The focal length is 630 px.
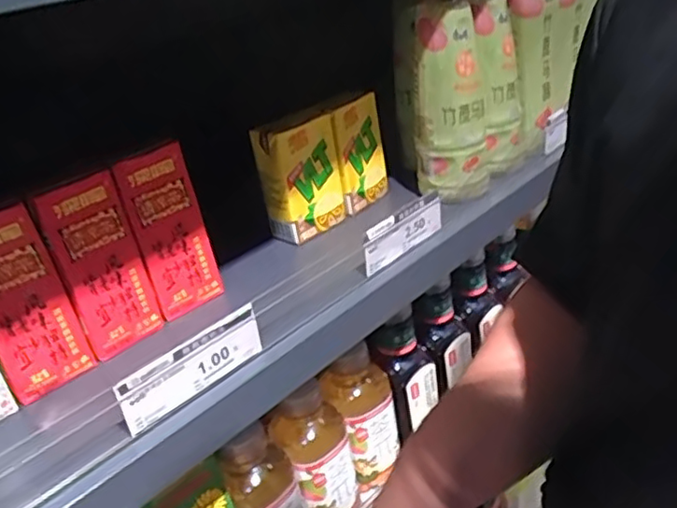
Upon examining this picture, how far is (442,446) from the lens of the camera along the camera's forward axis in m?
0.37

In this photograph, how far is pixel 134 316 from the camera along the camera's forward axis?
1.544 ft

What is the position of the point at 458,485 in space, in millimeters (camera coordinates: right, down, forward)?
(68, 132, 358)

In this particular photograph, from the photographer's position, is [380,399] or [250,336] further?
[380,399]

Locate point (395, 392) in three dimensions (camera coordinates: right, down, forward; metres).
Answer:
(0.056, 0.137, 0.620)

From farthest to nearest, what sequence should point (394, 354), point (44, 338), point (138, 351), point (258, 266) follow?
1. point (394, 354)
2. point (258, 266)
3. point (138, 351)
4. point (44, 338)

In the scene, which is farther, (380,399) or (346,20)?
(346,20)

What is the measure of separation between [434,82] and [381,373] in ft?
0.91

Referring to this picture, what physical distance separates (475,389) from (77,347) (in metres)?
0.28

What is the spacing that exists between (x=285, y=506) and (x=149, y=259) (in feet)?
0.76

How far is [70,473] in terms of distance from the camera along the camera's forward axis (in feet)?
1.20

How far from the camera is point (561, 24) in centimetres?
66.6

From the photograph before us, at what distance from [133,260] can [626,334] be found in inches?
13.04

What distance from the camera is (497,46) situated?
603 millimetres

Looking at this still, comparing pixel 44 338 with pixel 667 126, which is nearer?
pixel 667 126

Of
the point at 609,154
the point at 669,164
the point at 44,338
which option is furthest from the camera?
the point at 44,338

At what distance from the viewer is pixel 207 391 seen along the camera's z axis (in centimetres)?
41.4

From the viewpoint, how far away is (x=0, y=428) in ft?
1.36

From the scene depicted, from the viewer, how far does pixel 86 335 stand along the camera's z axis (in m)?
0.45

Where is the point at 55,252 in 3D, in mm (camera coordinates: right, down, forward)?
(-189, -1, 421)

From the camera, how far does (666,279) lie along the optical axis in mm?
263

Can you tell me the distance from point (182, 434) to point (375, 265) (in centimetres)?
20.5

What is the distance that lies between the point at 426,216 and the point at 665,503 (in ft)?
1.08
